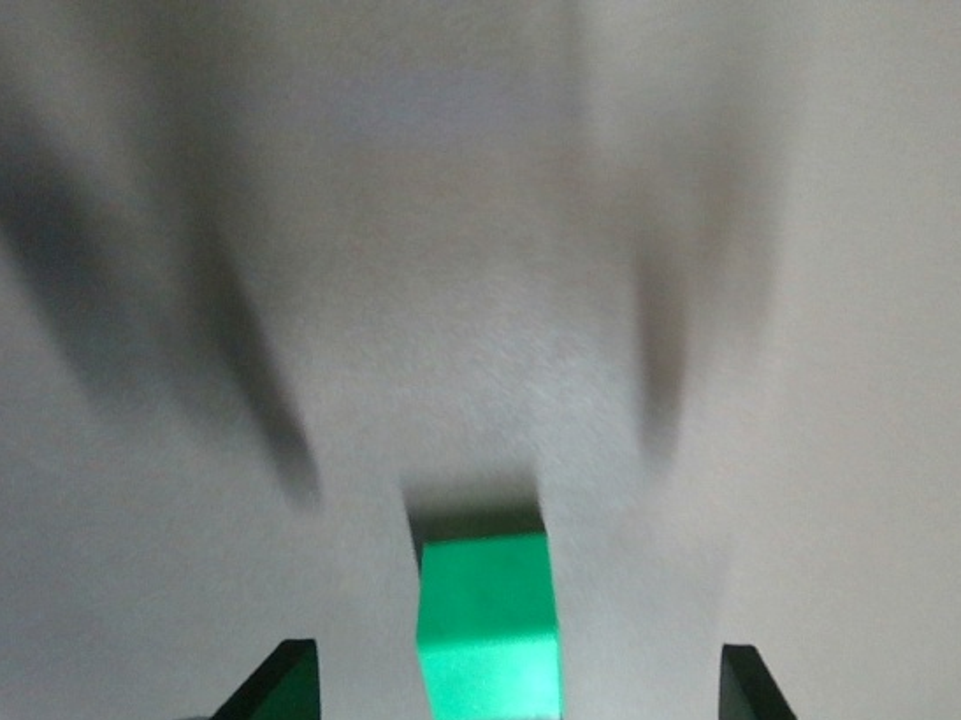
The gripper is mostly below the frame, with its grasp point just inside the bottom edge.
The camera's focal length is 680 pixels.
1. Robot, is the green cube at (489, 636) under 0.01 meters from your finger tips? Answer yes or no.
no
